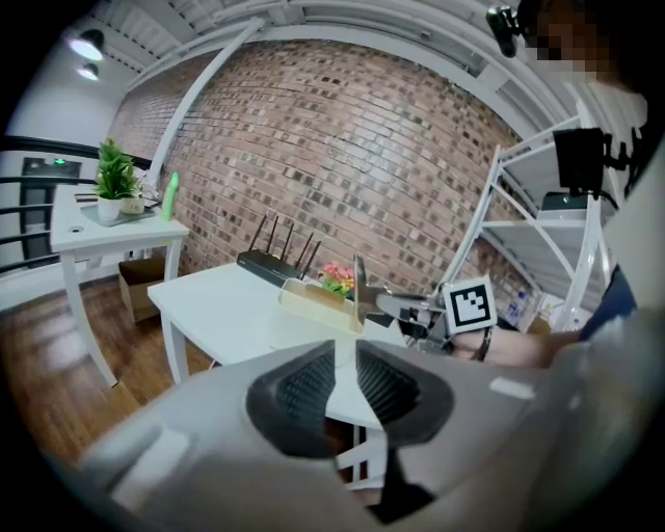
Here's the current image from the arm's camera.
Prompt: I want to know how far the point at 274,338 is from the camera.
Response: roughly 0.29 metres

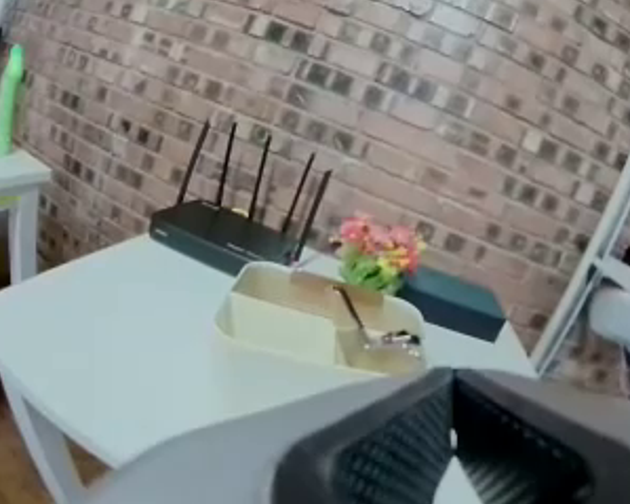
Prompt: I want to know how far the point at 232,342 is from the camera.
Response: roughly 0.26 metres

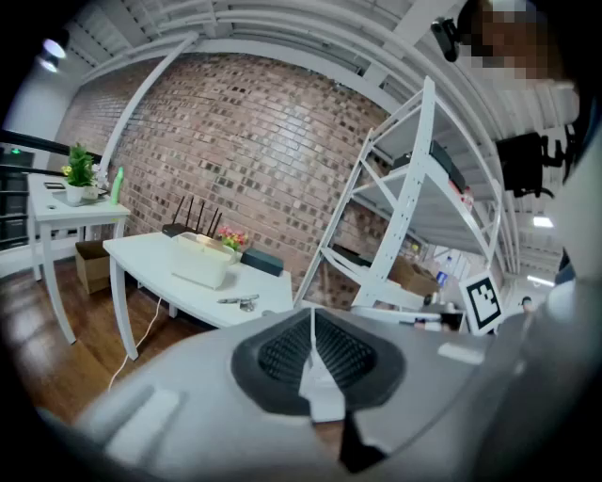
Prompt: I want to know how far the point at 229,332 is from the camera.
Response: roughly 0.07 metres

